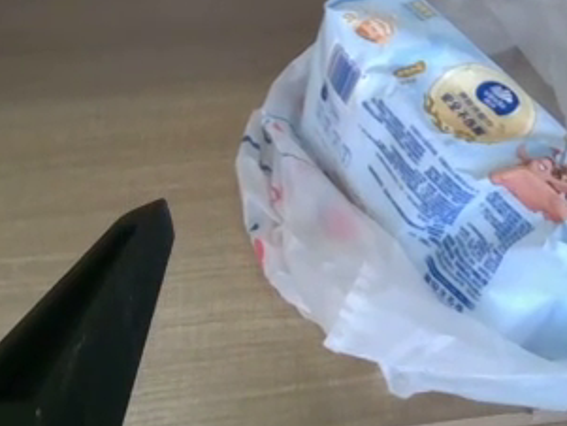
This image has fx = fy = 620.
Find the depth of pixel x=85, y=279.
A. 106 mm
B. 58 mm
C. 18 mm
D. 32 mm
A.
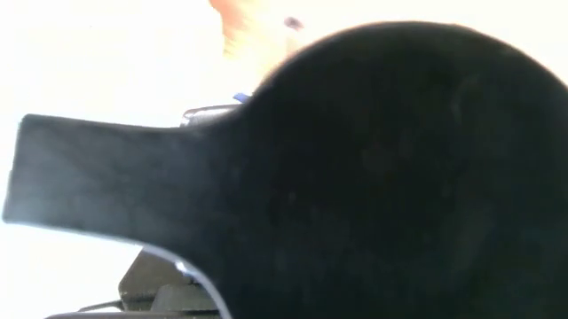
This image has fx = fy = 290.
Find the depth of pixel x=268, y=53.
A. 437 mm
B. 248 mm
A.
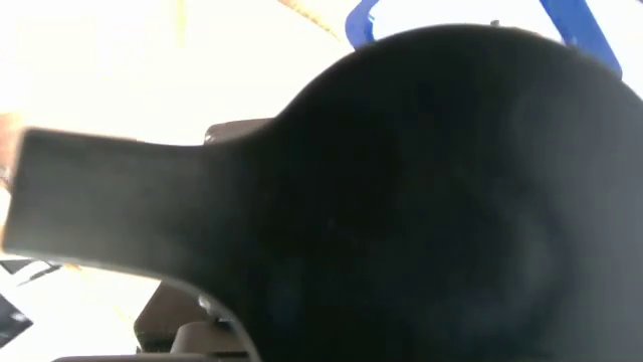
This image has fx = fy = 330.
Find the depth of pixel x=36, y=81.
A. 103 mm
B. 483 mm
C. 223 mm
B.
